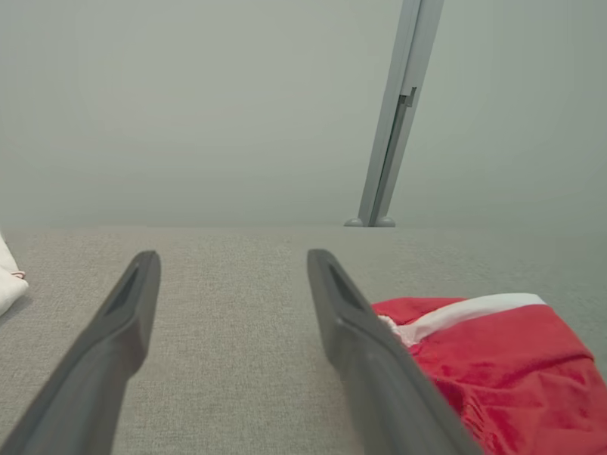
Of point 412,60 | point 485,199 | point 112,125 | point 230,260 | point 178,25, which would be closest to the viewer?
point 230,260

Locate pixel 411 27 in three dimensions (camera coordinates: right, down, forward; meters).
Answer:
(0.180, -0.340, 0.665)

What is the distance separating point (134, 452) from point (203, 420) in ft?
0.142

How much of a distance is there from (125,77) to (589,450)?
706 mm

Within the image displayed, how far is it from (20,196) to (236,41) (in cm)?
51.0

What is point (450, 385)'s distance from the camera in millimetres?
210

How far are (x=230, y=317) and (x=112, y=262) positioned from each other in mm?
152

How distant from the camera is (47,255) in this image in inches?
13.98

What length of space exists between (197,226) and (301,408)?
0.571 m

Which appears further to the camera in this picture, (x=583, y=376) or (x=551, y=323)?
(x=551, y=323)

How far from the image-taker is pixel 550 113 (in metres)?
0.790

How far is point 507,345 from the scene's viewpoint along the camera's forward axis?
26.0 centimetres

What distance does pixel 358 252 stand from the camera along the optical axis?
0.427 m

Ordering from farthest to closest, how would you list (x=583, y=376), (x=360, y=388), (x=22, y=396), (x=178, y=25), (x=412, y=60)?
(x=412, y=60)
(x=178, y=25)
(x=583, y=376)
(x=22, y=396)
(x=360, y=388)

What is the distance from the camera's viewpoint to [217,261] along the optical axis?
37.9 centimetres

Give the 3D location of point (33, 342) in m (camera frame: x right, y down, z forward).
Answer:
(-0.204, 0.088, 0.249)

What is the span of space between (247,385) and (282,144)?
53.8 centimetres

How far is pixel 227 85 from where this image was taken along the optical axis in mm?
642

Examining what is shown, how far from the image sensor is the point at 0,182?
62.9 centimetres

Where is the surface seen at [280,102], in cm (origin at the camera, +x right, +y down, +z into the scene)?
(-4.4, -22.5, 67.4)

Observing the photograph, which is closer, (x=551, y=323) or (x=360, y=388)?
(x=360, y=388)

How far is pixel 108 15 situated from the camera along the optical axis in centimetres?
55.2
